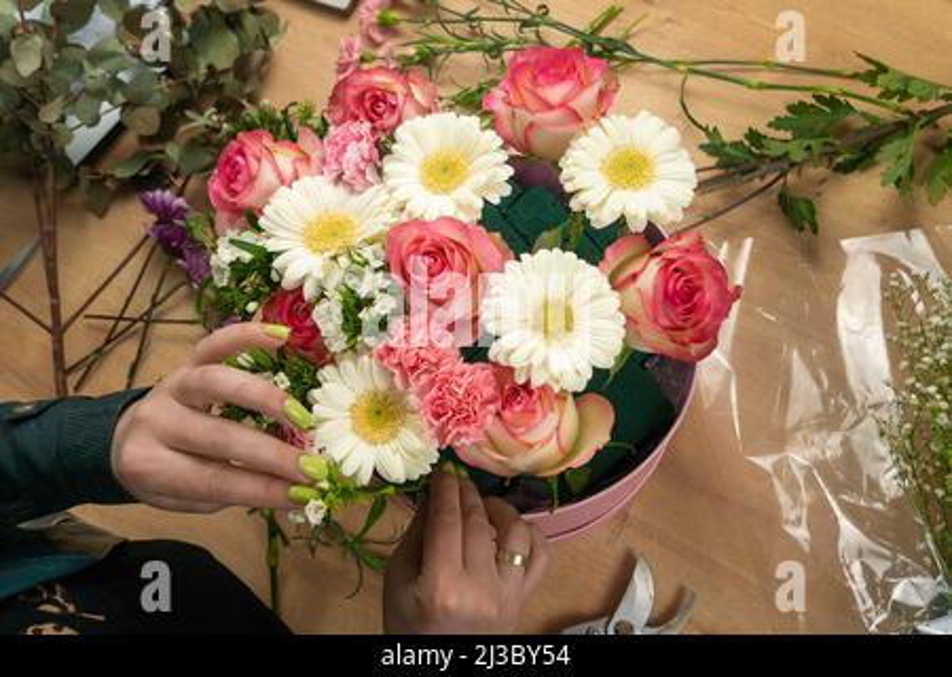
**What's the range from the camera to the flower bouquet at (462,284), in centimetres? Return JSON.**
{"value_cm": 77.0}

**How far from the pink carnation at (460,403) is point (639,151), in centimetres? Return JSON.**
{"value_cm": 19.5}

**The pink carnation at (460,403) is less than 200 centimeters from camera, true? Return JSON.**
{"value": true}

